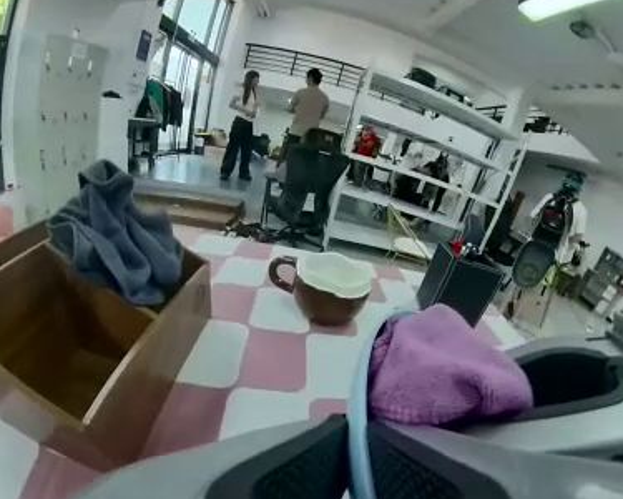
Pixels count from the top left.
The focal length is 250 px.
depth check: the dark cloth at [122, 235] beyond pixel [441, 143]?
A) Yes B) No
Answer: B) No
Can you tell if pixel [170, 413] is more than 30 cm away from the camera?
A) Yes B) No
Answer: B) No
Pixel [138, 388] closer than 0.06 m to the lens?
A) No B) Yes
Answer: A) No
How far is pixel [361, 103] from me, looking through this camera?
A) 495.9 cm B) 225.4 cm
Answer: B) 225.4 cm
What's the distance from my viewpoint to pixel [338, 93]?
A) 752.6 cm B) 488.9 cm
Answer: B) 488.9 cm
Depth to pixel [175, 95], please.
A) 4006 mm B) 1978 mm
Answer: A) 4006 mm
